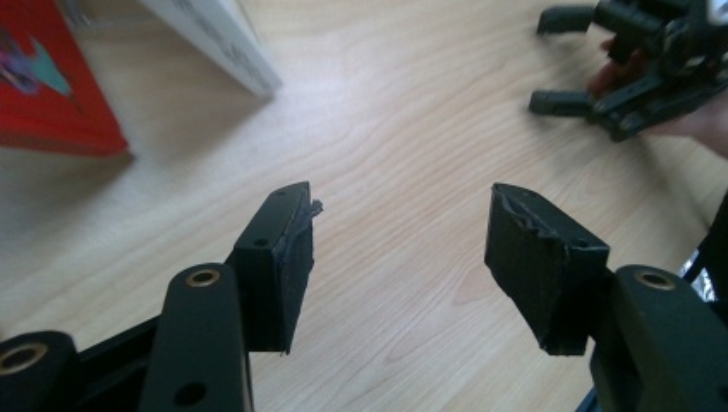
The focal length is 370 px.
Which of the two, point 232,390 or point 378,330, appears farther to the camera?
point 378,330

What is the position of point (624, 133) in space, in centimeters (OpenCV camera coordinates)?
(19.4, -5.4, 27.5)

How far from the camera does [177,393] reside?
4.7cm

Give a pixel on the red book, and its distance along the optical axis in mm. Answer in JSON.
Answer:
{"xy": [43, 84], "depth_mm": 130}

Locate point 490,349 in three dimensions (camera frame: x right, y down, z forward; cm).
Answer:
(8.6, 9.8, 25.3)

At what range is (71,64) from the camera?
0.16m

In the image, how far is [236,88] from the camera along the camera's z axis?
20.5 centimetres

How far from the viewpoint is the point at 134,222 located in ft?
0.57

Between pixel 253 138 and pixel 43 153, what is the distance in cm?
9.2

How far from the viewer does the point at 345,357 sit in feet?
0.69

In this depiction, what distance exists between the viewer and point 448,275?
248 millimetres

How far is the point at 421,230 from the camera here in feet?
0.80

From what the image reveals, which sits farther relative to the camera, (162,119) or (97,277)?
(162,119)

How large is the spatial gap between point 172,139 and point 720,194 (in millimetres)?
568

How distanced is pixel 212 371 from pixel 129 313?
0.489 ft

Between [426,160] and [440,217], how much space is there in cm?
4.0

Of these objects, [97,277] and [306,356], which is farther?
[306,356]

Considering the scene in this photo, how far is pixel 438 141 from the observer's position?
0.26 metres
